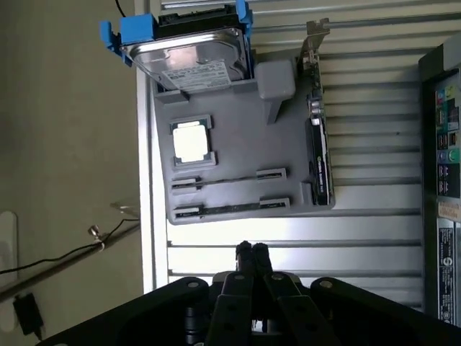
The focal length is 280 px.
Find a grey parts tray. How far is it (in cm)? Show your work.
Location: (250, 167)
Opposite edges: (235, 81), (251, 217)
Apparent span = √((251 − 235)² + (217 − 81)²) = 137 px
Real span ≈ 16.6 cm
Depth = focal length × real span / apparent span = 280 × 16.6 / 137 = 33.9 cm
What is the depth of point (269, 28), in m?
0.362
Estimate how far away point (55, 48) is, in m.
1.308
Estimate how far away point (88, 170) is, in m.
1.292
